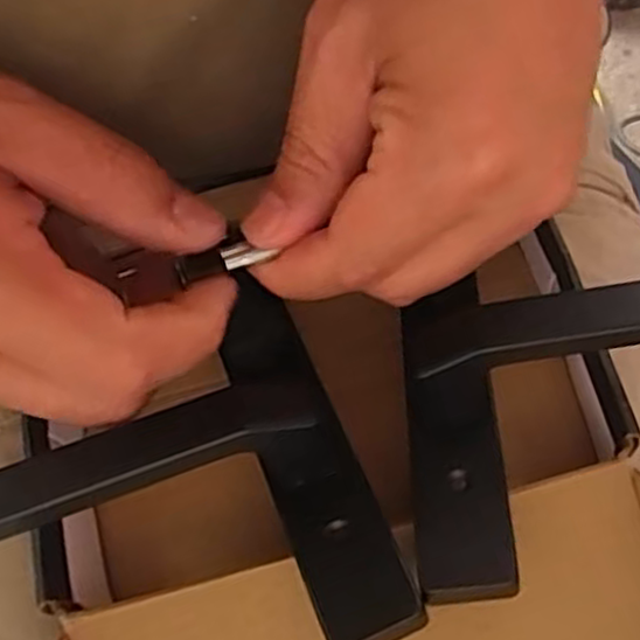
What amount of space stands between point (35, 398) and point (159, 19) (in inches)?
4.91

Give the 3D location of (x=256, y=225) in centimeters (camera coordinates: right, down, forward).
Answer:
(-1.8, -2.8, 24.7)

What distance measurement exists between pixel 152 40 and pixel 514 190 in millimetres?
129

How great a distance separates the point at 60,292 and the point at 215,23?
110 millimetres

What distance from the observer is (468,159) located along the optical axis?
0.686ft

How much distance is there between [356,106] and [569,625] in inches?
6.71

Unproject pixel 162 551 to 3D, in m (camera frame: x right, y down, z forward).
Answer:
(-0.054, 0.083, 0.289)

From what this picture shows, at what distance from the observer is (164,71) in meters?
0.277

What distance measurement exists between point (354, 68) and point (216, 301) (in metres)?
0.077

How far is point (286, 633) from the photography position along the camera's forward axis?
0.247 meters

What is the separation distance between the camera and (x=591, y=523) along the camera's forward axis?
24.4cm

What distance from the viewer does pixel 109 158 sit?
24.1 cm

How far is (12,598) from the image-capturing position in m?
0.280

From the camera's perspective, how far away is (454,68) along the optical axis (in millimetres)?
210

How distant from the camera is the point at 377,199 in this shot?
22.2cm

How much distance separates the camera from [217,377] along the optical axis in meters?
0.300

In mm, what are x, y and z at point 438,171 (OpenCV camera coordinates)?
(32, -39, 212)
